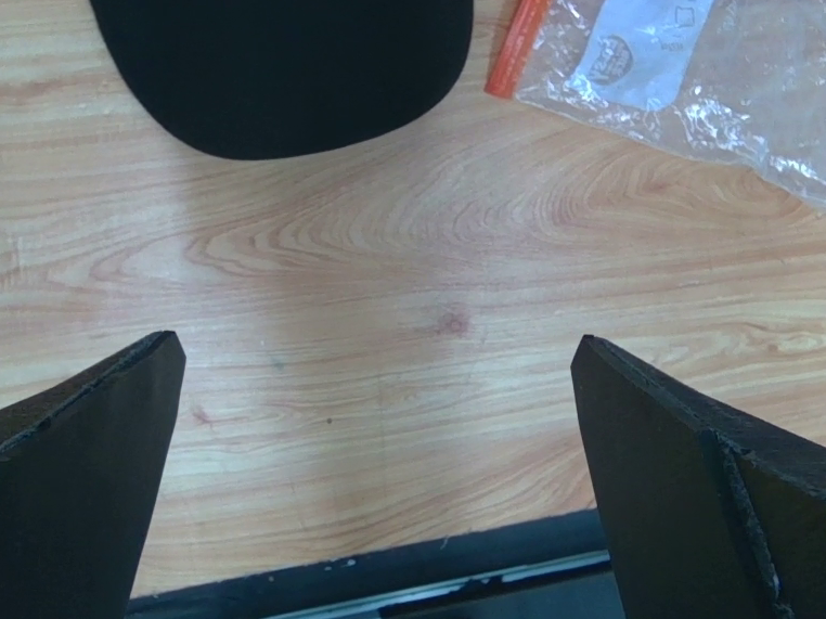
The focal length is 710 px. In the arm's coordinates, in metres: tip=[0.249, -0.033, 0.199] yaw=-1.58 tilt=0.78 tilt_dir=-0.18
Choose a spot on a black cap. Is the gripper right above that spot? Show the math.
Black cap: pixel (271, 8)
Where the gripper would land: (314, 260)
Gap right in the picture ≈ -0.020 m
Gap up in the picture ≈ 0.107 m
Picture right, in the arm's axes = (cos(yaw), sin(yaw)) = (cos(-1.58), sin(-1.58)) = (-0.009, -1.000)
Picture up, in the arm's axes = (-sin(yaw), cos(yaw)) = (1.000, -0.009)
Move = gap right · picture right + gap up · picture up = -0.020 · (-0.009, -1.000) + 0.107 · (1.000, -0.009) = (0.107, 0.019) m
Target = tip + move = (0.249, -0.033) + (0.107, 0.019) = (0.356, -0.014) m
Distance to move = √(0.107² + 0.019²) = 0.109 m
Lined up (within 0.02 m)? 0.109 ≥ 0.02, so no
